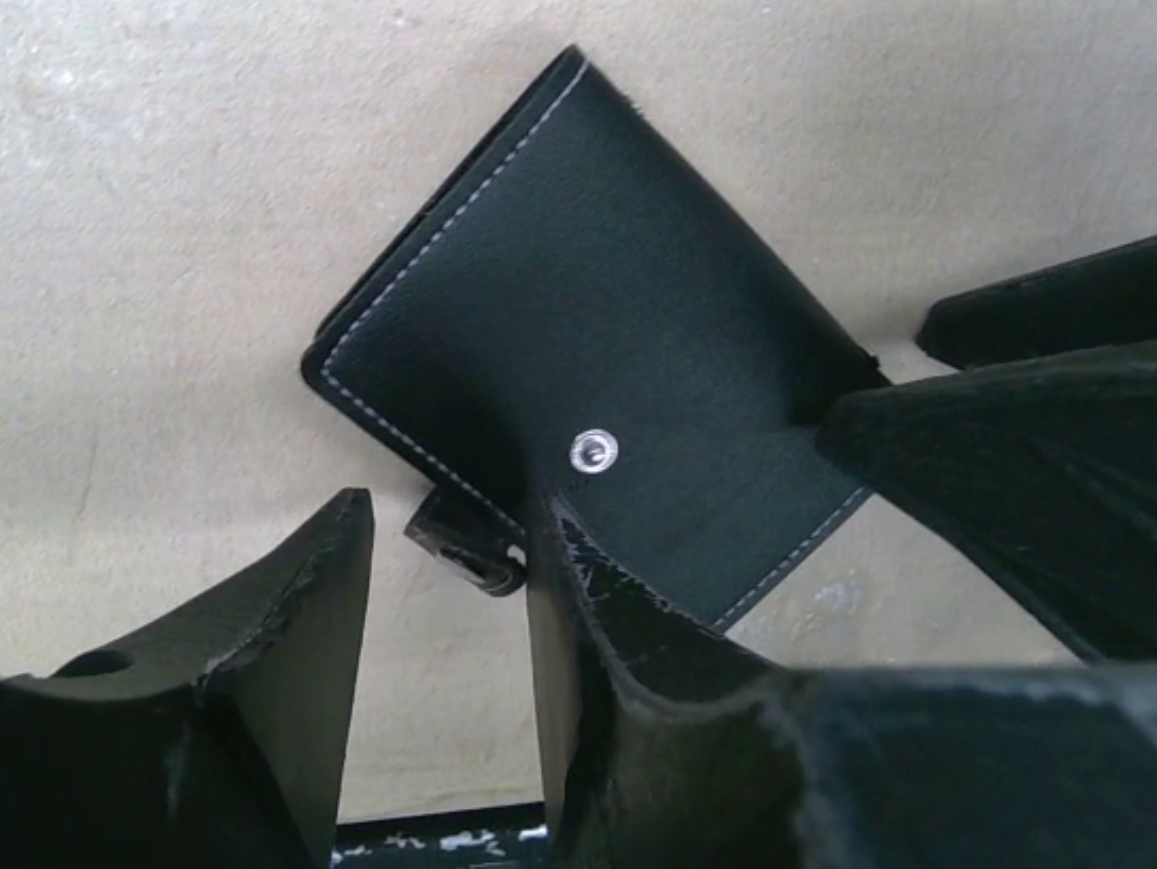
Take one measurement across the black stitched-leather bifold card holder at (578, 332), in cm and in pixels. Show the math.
True span ≈ 7.3 cm
Edge pixels: (492, 518), (751, 231)
Apparent span = √((751 − 492)² + (518 − 231)²) = 387 px
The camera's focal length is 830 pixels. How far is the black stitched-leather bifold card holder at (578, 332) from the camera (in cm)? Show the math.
Depth = focal length × true span ÷ apparent span = 830 × 7.3 ÷ 387 = 15.7 cm
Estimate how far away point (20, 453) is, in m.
0.165
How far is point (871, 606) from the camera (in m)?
0.204
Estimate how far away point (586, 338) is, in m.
0.150
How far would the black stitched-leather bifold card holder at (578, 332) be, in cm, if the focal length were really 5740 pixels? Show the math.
Depth = focal length × true span ÷ apparent span = 5740 × 7.3 ÷ 387 = 108.3 cm
